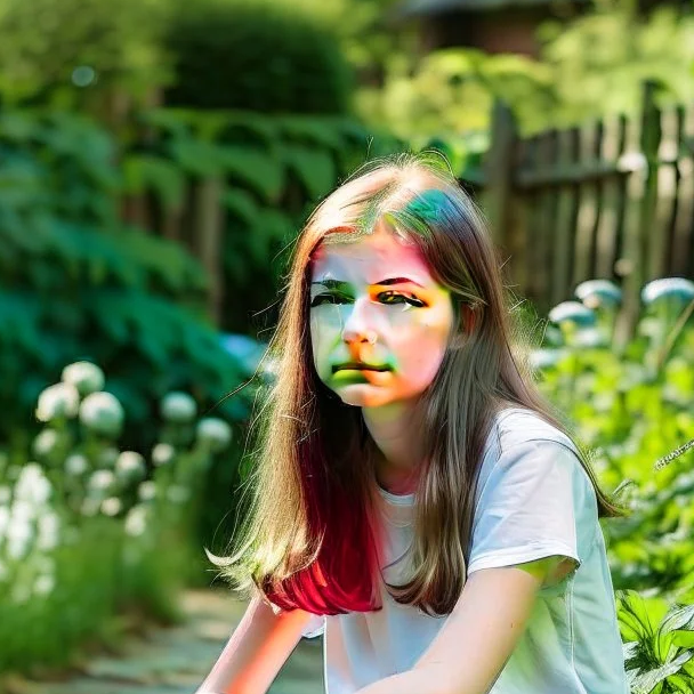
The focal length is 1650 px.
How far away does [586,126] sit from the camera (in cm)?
656

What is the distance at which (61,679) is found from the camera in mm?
4480

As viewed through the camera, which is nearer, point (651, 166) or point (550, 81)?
point (651, 166)

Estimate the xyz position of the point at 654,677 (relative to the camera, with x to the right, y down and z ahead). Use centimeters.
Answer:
(45, 48, 239)

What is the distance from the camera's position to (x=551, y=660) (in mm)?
2346

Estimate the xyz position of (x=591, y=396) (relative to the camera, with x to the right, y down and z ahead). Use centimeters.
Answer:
(73, 15, 494)

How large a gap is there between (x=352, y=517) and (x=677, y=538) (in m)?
1.08

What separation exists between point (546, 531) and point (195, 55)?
764 cm

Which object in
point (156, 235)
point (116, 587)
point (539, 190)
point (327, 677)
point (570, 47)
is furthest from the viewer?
point (570, 47)

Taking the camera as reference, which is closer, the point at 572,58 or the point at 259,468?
the point at 259,468

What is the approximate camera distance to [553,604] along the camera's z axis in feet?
7.72

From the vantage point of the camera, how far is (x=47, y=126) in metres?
7.92

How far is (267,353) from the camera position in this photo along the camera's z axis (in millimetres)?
2722

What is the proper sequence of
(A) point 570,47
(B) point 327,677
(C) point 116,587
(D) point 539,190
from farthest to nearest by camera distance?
(A) point 570,47 → (D) point 539,190 → (C) point 116,587 → (B) point 327,677

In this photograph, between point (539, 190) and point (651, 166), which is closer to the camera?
point (651, 166)

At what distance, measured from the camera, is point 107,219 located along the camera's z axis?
300 inches

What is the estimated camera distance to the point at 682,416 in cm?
428

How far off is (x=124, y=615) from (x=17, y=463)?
1149 mm

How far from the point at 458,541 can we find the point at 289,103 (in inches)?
287

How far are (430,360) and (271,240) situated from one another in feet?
19.3

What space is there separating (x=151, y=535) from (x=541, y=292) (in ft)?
7.14

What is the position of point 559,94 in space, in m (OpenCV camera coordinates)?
(1.75, -2.08, 13.75)

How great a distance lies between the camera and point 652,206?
565 centimetres
